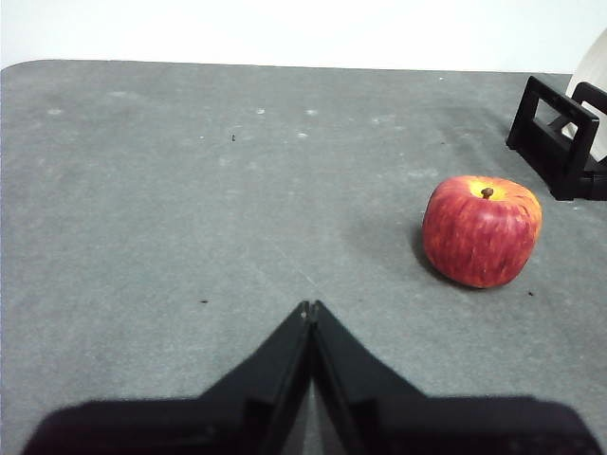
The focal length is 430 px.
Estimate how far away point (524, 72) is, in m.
0.726
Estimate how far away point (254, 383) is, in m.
0.083
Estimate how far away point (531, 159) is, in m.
0.451
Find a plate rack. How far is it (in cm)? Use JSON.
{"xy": [561, 138], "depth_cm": 41.1}
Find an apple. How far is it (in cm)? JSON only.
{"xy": [482, 231], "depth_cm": 26.1}
